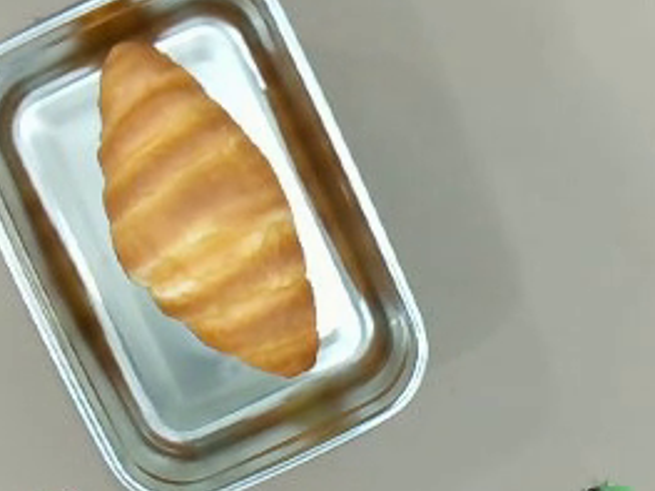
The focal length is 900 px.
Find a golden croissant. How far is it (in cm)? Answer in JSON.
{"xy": [197, 210], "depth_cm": 32.8}
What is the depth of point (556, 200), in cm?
38.7
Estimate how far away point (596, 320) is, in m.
0.393
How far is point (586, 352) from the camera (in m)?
0.394
